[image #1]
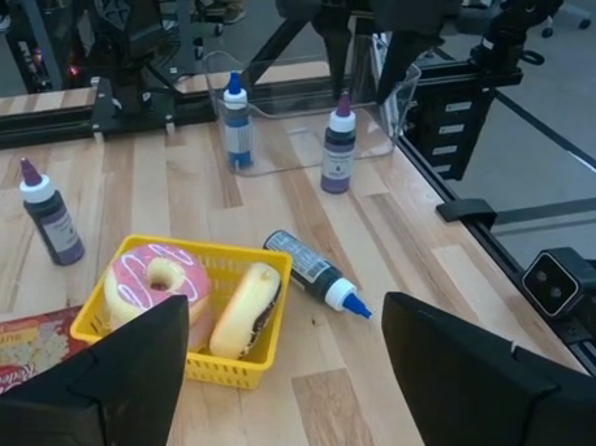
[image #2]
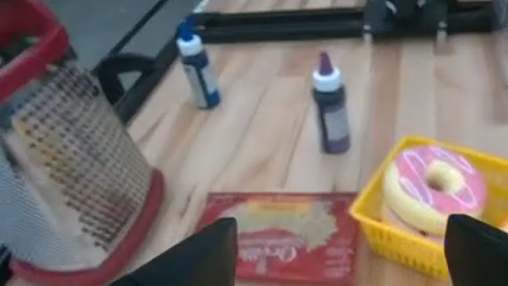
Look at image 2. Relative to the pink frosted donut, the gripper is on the left.
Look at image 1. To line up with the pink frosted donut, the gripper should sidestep left.
